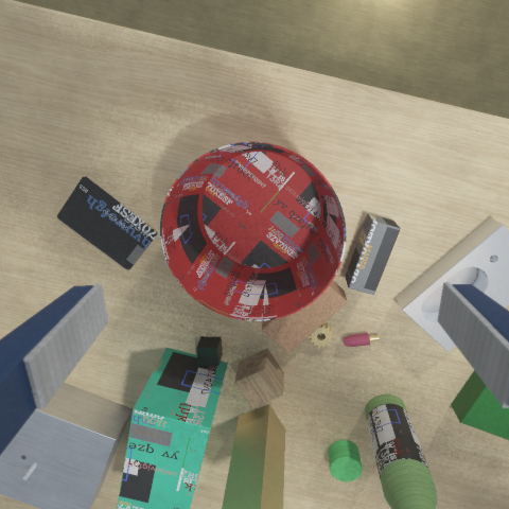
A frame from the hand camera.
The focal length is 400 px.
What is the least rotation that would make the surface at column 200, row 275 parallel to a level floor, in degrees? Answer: 82
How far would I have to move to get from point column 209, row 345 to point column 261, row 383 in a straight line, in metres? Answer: 0.07
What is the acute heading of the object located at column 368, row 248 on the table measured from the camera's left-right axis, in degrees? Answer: 76
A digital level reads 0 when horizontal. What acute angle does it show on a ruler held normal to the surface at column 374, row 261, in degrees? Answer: 90
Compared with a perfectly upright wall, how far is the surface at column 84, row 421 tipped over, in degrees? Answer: 1
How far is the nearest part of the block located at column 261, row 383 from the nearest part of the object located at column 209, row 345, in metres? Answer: 0.02
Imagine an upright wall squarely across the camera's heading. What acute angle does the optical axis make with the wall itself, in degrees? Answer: 21
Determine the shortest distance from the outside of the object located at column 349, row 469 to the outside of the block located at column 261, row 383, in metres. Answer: 0.11
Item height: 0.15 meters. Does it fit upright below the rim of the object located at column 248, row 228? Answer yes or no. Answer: no
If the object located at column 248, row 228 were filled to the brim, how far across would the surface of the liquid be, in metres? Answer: 0.13
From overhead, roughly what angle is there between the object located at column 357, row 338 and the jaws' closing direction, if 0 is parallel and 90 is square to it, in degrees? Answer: 10
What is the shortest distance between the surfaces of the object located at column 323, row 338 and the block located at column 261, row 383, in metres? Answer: 0.05
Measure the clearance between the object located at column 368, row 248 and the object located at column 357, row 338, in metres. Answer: 0.05
